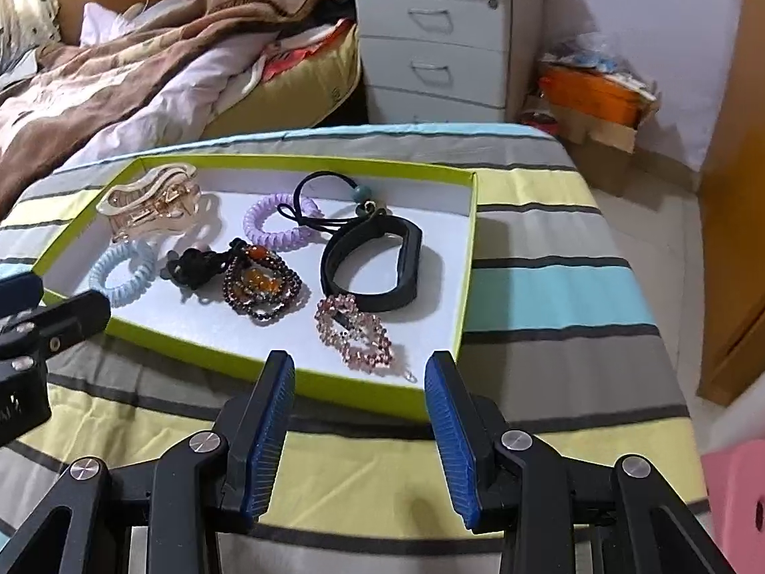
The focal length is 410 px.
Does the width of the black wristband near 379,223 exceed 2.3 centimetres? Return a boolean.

True

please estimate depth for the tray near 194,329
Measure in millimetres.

215 millimetres.

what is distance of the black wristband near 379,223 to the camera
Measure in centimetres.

24.0 centimetres.

